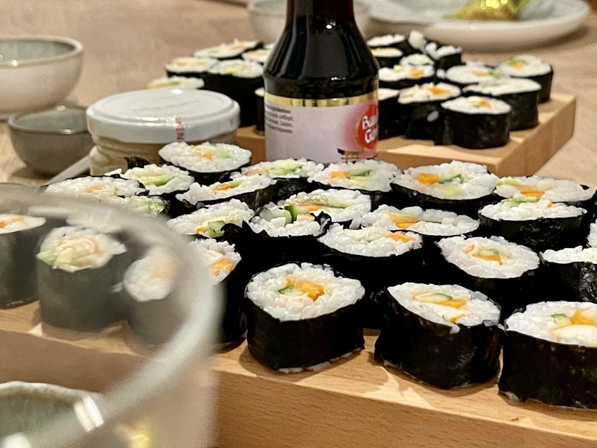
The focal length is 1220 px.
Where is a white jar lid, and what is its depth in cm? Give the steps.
Location: (163, 116)
Endpoints: (87, 118), (239, 113)
Apparent size = √((239 − 87)² + (118 − 113)²) = 152 px
True size ≈ 6.7 cm
Distance = focal length × true size / apparent size = 1220 × 6.7 / 152 = 53.8 cm
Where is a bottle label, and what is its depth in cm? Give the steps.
Location: (321, 128)
Endpoints: (265, 128), (377, 126)
Apparent size = √((377 − 265)² + (128 − 126)²) = 112 px
True size ≈ 4.7 cm
Distance = focal length × true size / apparent size = 1220 × 4.7 / 112 = 51.2 cm
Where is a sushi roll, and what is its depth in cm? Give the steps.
Location: (440, 334)
Endpoints: (385, 315), (498, 352)
Apparent size = √((498 − 385)² + (352 − 315)²) = 119 px
True size ≈ 3.9 cm
Distance = focal length × true size / apparent size = 1220 × 3.9 / 119 = 40.0 cm
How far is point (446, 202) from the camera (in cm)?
48.3
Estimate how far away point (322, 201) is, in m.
0.484
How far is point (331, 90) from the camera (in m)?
0.500
